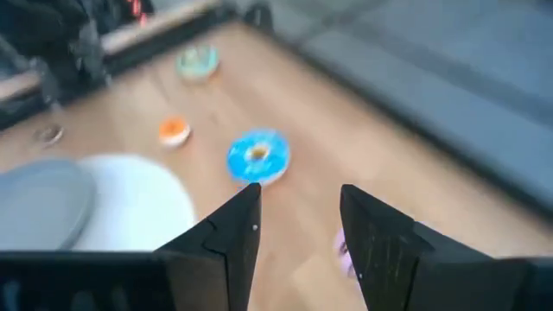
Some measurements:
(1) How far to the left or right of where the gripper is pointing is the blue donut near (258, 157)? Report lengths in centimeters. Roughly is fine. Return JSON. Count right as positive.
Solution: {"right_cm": -3}
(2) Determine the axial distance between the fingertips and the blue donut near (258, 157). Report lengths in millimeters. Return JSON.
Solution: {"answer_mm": 250}
